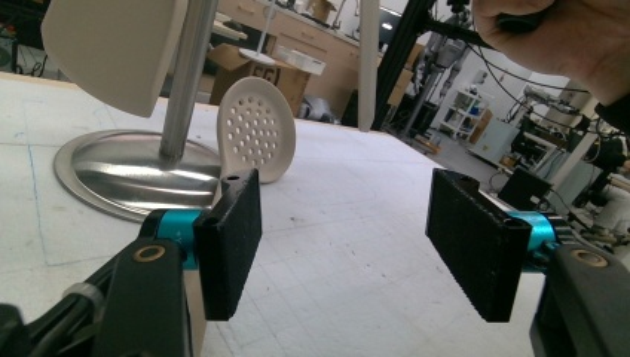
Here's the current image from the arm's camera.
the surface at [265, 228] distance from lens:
25.7 centimeters
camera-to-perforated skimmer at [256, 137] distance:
32.4 centimeters
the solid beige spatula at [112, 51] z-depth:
15.8 centimeters
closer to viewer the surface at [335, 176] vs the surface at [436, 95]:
the surface at [335, 176]
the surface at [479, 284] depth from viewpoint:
8.4 centimeters
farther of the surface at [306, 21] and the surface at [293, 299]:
the surface at [306, 21]
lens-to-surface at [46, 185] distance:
20.6 centimeters
